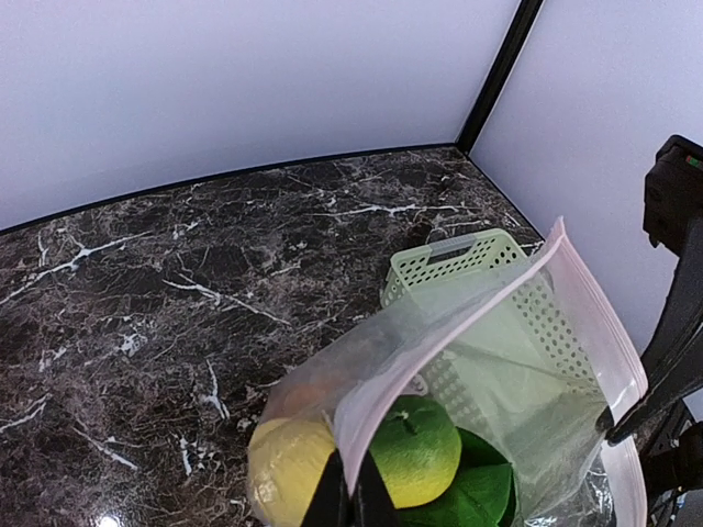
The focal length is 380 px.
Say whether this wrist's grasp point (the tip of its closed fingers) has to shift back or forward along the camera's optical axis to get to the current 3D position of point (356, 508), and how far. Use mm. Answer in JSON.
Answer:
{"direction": "back", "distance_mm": 27}

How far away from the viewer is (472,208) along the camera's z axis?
2.186 feet

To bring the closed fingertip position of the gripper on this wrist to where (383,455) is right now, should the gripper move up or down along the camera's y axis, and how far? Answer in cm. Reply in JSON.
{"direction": "down", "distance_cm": 3.7}

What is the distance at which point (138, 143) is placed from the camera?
47.8 cm

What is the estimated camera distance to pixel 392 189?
0.64 m

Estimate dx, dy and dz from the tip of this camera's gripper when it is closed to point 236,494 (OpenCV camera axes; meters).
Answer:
(-0.105, 0.168, 0.216)

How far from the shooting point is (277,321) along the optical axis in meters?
0.44

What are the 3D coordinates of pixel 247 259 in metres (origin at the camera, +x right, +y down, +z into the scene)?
(-0.124, -0.007, 0.486)

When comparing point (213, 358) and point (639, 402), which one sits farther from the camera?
point (213, 358)

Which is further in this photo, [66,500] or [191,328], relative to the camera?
[191,328]

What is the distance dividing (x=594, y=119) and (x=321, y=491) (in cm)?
75.2

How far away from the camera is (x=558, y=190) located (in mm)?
671

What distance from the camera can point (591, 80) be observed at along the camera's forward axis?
1.759 feet

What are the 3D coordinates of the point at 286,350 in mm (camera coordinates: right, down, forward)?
(-64, 98, 419)

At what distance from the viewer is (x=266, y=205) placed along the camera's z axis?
1.816 ft

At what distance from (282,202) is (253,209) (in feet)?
0.16

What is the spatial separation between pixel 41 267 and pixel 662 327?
0.60m

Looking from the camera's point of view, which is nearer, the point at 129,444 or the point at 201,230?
the point at 129,444

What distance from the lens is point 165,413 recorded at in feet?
1.12

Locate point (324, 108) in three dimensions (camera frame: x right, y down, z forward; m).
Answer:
(-0.030, -0.265, 0.601)

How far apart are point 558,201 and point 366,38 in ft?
1.60

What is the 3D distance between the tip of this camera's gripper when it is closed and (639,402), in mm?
90

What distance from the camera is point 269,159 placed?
0.63 m

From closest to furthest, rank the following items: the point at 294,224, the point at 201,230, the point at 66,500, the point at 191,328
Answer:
the point at 66,500, the point at 191,328, the point at 201,230, the point at 294,224

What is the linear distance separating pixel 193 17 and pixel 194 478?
529 millimetres

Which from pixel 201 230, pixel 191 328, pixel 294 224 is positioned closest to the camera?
pixel 191 328

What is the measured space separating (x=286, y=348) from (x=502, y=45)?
724 millimetres
